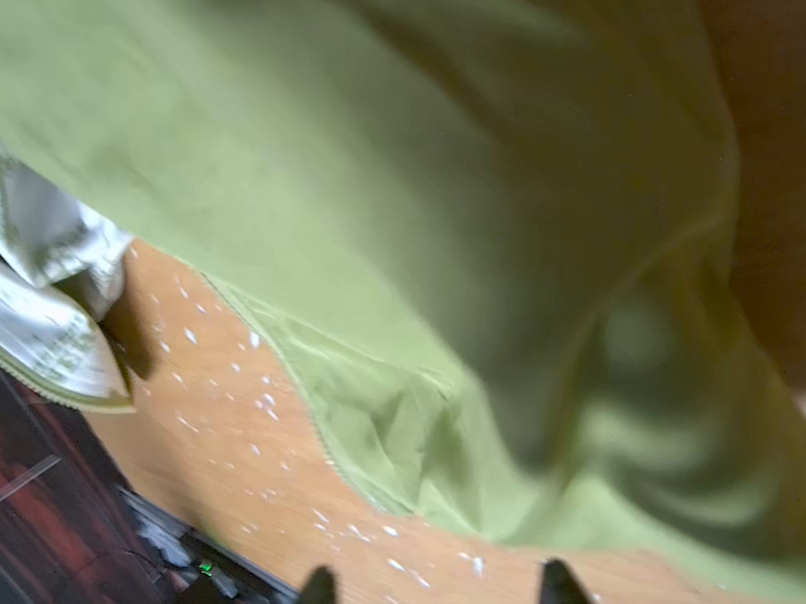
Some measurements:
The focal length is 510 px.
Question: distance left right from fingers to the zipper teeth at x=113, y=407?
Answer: It's 19.7 cm to the left.

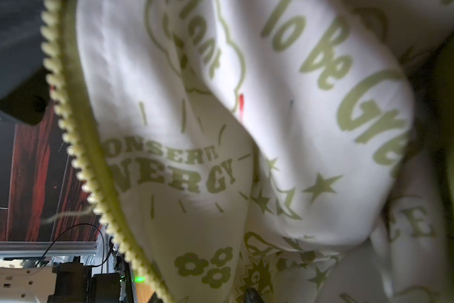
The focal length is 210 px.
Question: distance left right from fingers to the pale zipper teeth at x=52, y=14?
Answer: It's 3.6 cm to the left.

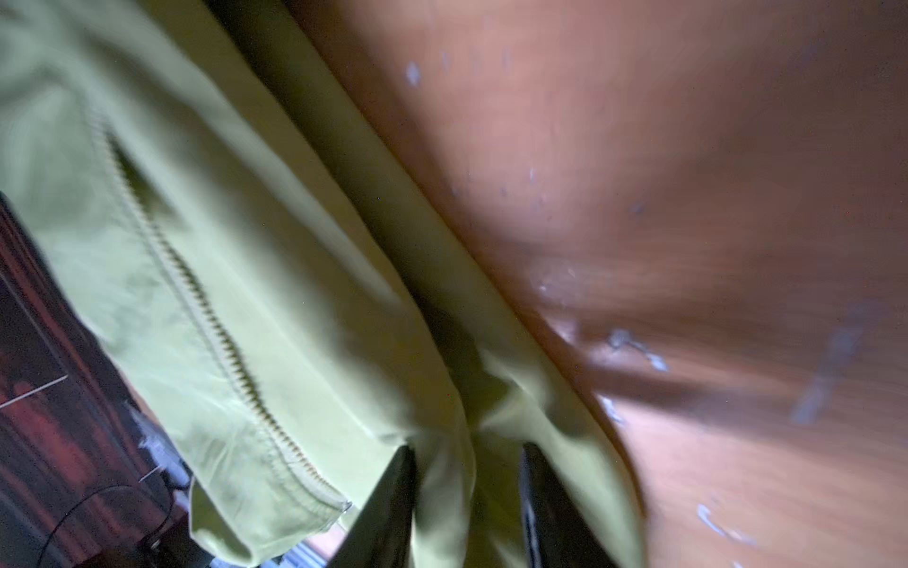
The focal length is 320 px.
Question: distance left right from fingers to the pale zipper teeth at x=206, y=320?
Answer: It's 9.5 cm to the left.

